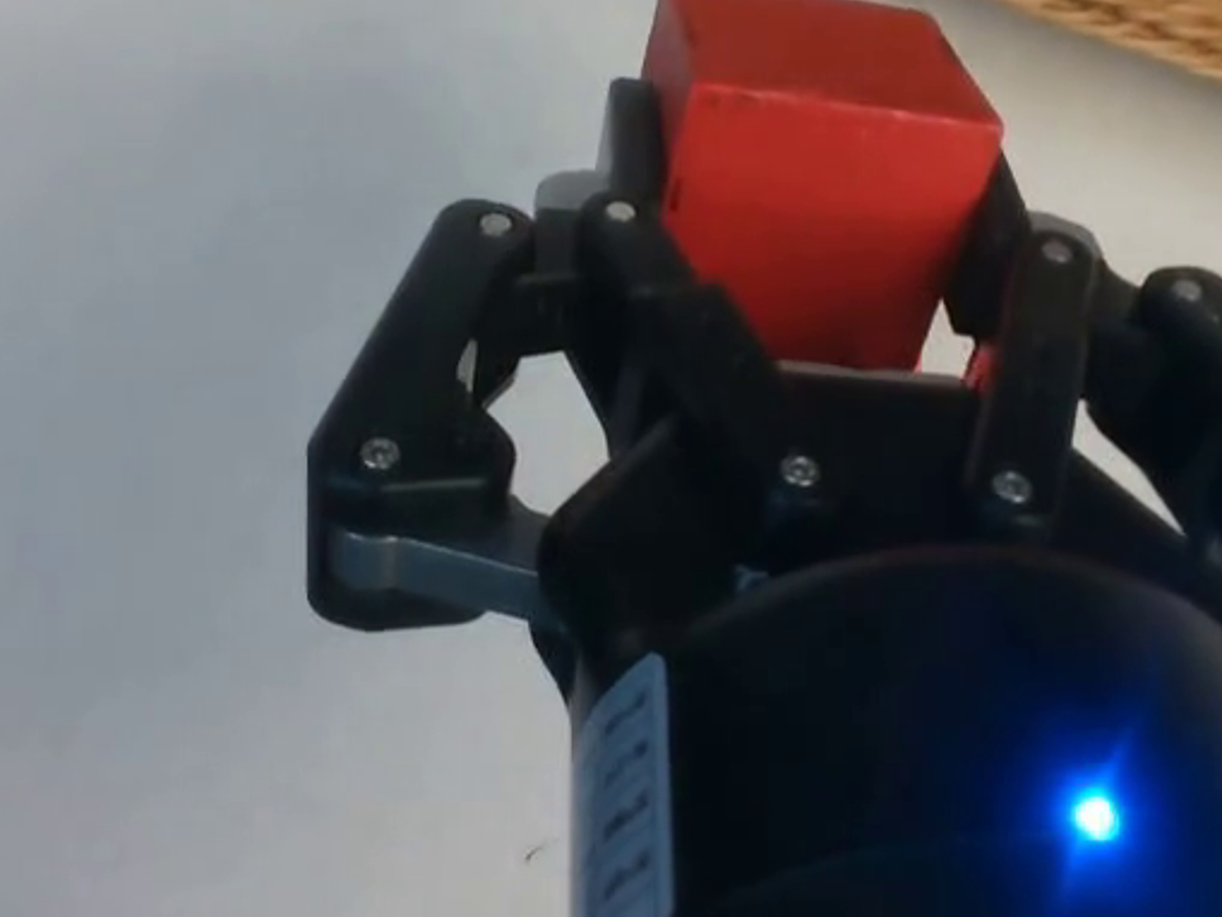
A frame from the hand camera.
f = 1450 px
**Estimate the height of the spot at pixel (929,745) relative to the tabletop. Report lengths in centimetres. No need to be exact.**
32

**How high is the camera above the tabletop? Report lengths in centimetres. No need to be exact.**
40

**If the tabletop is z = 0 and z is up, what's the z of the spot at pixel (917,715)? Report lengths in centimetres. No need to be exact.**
32

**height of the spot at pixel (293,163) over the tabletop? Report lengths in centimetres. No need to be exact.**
0

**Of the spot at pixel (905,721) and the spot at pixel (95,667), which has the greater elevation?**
spot at pixel (905,721)

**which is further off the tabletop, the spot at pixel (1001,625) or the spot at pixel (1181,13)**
spot at pixel (1001,625)

